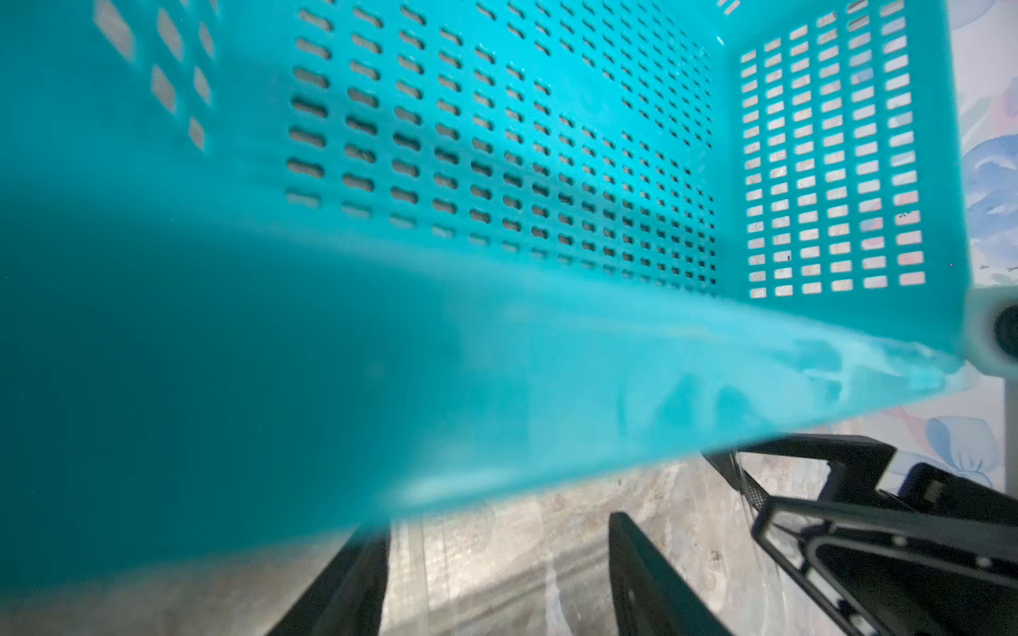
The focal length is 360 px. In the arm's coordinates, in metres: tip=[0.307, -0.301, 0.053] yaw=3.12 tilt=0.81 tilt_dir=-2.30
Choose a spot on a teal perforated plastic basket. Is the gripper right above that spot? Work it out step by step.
Teal perforated plastic basket: at (510, 177)
Going straight down, the gripper lands at: (440, 486)
Gap right in the picture ≈ 0.028 m
Gap up in the picture ≈ 0.114 m
Picture right, in the arm's axes = (cos(yaw), sin(yaw)) = (cos(3.12), sin(3.12)) = (-1.000, 0.022)
Picture up, in the arm's axes = (-sin(yaw), cos(yaw)) = (-0.022, -1.000)
Move = gap right * picture right + gap up * picture up = 0.028 * (-1.000, 0.022) + 0.114 * (-0.022, -1.000) = (-0.031, -0.113) m
New position = tip + move = (0.307, -0.301) + (-0.031, -0.113) = (0.276, -0.414) m
Length of the move = sqrt((-0.031)^2 + (-0.113)^2) = 0.117 m
Lined up (within 0.02 m)? 0.117 >= 0.02, so no
